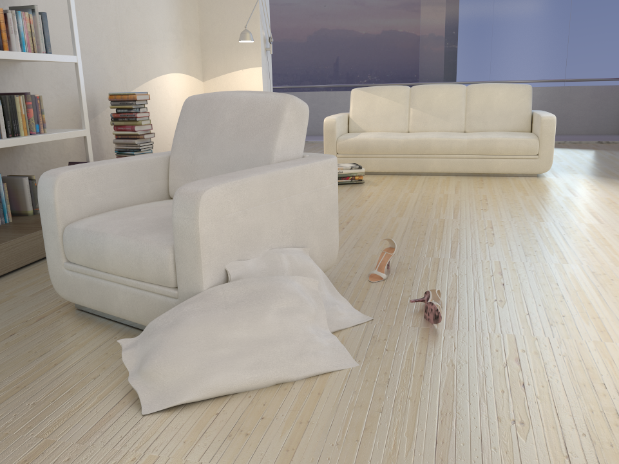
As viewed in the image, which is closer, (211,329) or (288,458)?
(288,458)

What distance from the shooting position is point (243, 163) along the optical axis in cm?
239

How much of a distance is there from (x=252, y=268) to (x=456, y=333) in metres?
0.77

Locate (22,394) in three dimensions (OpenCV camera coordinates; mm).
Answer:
(-855, 486, 1709)

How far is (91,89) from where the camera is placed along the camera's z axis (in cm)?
455

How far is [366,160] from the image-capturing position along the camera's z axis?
18.6ft

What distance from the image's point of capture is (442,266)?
2793 mm

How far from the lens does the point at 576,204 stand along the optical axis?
162 inches

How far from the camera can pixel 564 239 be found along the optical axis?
3222 millimetres

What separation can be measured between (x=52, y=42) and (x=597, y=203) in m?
4.09

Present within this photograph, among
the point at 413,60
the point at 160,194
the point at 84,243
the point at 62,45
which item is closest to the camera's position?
the point at 84,243

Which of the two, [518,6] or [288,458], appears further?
[518,6]

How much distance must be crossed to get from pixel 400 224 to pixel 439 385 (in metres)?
2.02

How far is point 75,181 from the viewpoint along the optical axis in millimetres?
2296

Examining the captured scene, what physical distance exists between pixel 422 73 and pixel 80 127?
17.7ft

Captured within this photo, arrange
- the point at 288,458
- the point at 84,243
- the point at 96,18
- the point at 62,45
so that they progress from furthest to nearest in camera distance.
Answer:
the point at 96,18 > the point at 62,45 > the point at 84,243 > the point at 288,458

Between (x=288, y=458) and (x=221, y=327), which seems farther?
(x=221, y=327)

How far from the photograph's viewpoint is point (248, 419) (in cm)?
155

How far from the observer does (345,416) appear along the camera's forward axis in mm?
1551

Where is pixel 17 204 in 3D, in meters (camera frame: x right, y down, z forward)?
(-1.73, -0.16, 3.40)

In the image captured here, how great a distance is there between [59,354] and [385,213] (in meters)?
2.51

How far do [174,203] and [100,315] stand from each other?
0.72 meters

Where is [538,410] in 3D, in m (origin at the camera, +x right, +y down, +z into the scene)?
(0.63, 0.49, 1.55)
